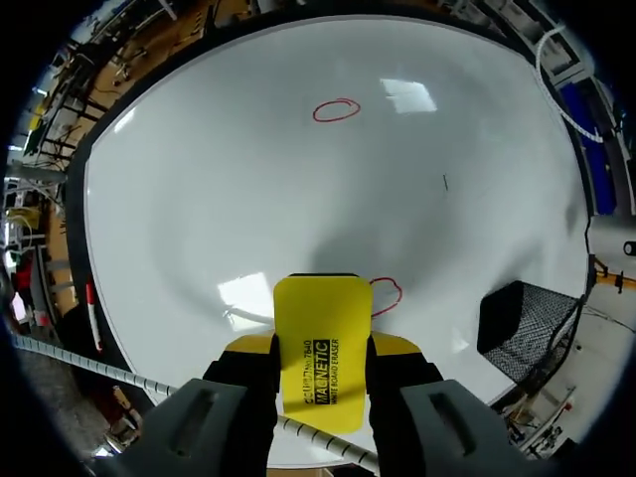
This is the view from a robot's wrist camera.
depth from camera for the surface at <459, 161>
The depth is 15.2 cm.
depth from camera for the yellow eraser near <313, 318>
The depth is 8.9 cm.
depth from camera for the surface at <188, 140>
The depth is 15.1 cm.
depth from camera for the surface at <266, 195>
The depth is 15.5 cm.
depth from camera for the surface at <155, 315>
The depth is 16.2 cm.
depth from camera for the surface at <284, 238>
The depth is 15.7 cm.
